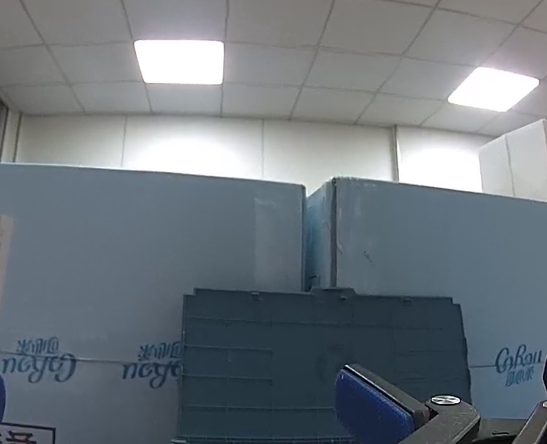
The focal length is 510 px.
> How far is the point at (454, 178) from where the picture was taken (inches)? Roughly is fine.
174 inches
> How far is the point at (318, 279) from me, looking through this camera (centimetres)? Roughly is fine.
37 centimetres
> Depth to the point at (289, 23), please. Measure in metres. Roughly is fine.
2.97 metres
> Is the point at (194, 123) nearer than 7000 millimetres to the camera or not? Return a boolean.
true
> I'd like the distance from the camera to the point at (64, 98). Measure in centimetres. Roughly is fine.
386 centimetres
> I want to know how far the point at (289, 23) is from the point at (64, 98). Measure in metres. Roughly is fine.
2.04 metres
